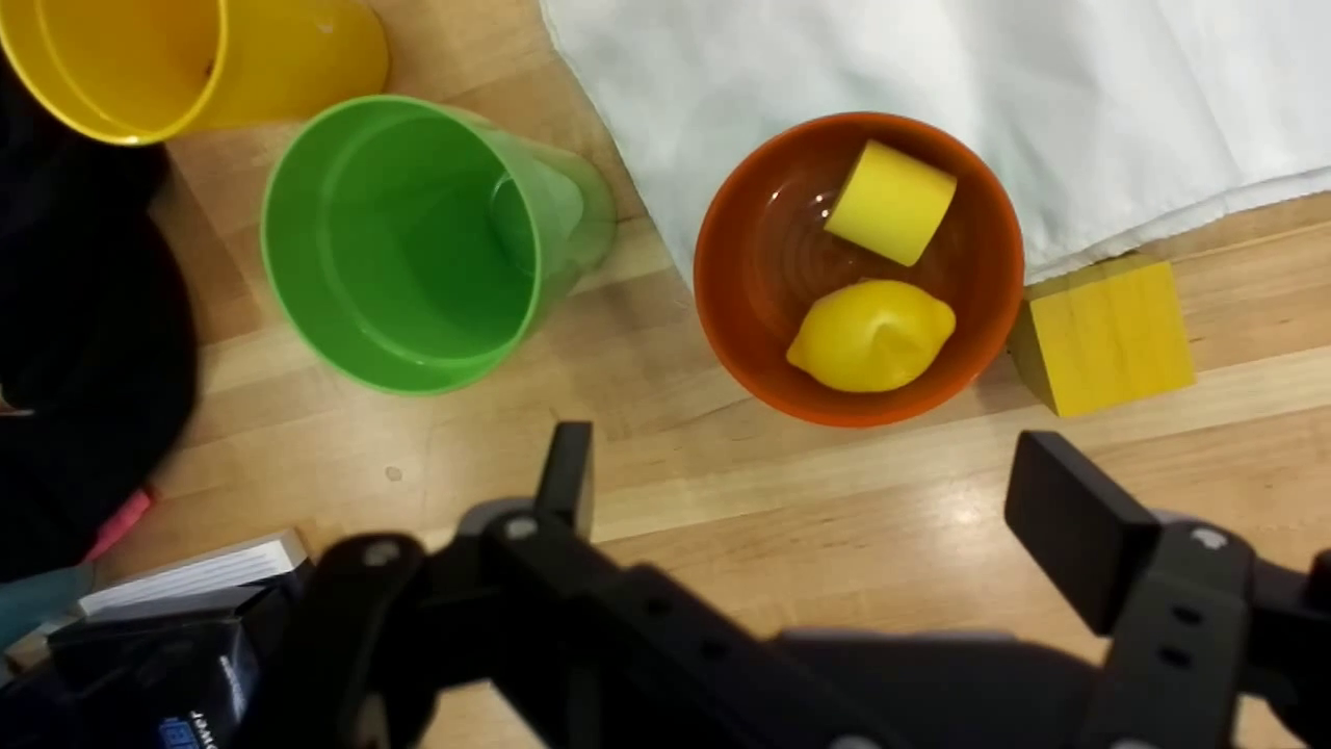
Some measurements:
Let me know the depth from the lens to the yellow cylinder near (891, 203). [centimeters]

The camera is 27.4cm from the yellow cylinder near (891, 203).

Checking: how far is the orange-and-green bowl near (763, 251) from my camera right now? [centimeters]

32.6cm or so.

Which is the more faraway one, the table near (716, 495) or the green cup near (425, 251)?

The table is deeper.

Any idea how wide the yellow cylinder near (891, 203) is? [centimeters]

Roughly 3.7cm.

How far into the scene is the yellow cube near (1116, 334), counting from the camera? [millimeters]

About 291mm.

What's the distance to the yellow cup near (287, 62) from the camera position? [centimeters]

I'd estimate 27.9cm.

